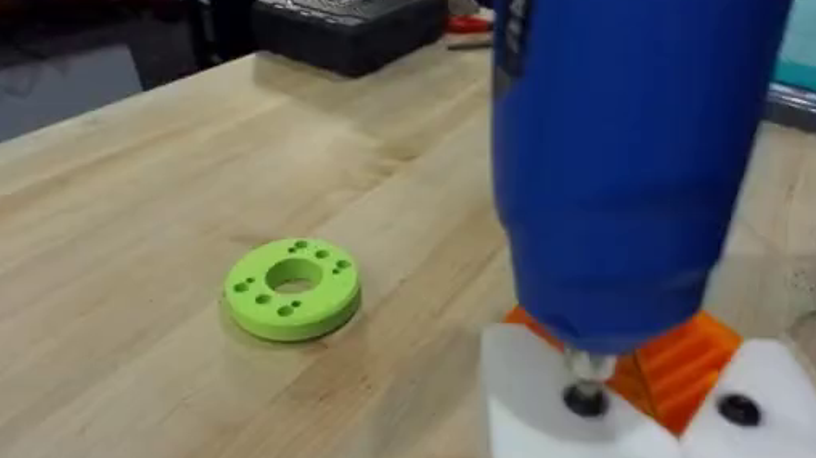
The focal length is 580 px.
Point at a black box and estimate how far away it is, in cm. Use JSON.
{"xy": [349, 26], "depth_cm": 69.4}
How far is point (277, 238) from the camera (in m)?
0.46
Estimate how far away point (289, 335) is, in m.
0.37
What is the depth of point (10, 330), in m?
0.37
